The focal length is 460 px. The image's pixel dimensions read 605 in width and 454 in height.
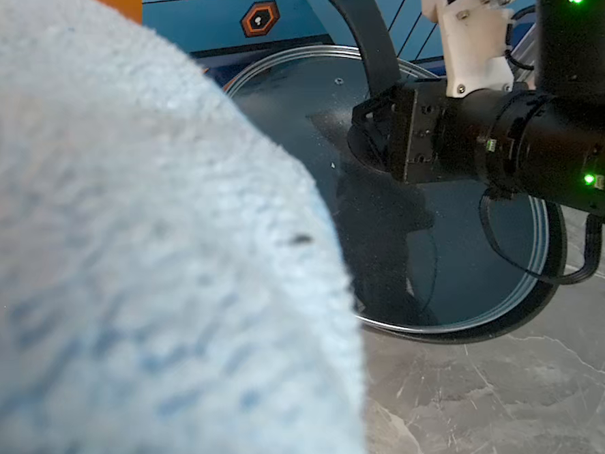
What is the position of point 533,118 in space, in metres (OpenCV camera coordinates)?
(0.124, -0.059, 0.297)

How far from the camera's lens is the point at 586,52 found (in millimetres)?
255

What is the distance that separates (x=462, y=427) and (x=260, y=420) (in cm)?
45.7

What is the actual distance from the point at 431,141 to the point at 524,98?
0.196ft

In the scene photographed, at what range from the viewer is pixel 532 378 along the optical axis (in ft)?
1.691

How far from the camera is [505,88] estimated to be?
344 mm

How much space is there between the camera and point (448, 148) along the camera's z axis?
0.347 meters

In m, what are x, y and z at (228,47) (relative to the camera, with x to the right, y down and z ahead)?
(-0.086, -0.193, 0.511)

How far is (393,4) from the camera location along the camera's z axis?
0.582 m

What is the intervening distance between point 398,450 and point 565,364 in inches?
7.91

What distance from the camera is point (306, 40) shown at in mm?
560

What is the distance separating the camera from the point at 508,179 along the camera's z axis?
0.317 metres

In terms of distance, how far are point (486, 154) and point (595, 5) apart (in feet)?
0.304

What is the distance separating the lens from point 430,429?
456 mm

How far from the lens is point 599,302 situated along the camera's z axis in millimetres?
589

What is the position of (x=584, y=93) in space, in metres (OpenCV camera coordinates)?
(0.133, -0.063, 0.267)

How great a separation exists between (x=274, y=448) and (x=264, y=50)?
21.04 inches
